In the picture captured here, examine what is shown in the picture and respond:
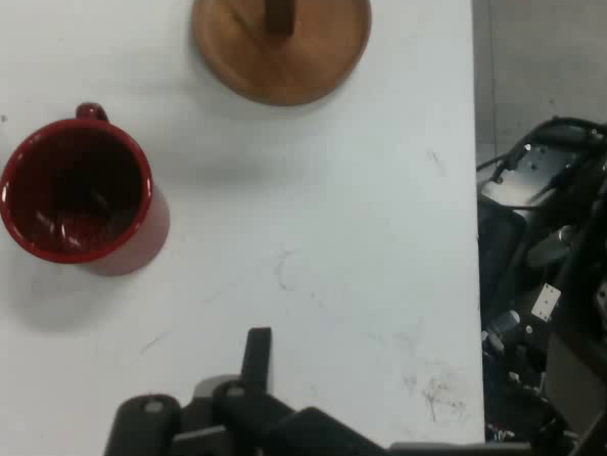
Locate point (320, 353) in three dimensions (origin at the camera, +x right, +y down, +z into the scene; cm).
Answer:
(1.3, 9.7, 47.6)

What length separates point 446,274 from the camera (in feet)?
1.61

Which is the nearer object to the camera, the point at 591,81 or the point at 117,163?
the point at 117,163

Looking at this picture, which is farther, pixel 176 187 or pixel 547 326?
pixel 547 326

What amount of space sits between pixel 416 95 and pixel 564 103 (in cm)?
84.4

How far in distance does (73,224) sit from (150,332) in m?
0.11

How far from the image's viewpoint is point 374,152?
522 millimetres

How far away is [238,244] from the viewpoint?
0.50 m

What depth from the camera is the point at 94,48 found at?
54.8 cm

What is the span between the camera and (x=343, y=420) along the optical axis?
465mm

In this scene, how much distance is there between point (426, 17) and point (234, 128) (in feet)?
0.65

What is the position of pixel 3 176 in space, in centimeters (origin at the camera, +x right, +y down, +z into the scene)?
(-20.2, -3.5, 42.0)

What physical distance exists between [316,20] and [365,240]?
7.80 inches

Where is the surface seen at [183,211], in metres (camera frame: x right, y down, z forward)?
(-0.099, -0.014, 0.509)

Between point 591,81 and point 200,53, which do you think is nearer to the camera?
point 200,53

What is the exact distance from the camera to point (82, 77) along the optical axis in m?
0.54

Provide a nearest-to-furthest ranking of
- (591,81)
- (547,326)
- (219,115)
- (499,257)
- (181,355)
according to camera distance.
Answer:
(181,355) < (219,115) < (547,326) < (499,257) < (591,81)

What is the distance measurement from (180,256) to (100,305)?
72 millimetres

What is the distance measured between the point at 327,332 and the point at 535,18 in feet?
3.50

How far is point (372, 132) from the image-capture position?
527 millimetres

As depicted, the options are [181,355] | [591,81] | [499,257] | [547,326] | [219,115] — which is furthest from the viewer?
[591,81]

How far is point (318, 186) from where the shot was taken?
0.51 meters

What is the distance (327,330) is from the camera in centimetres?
47.9
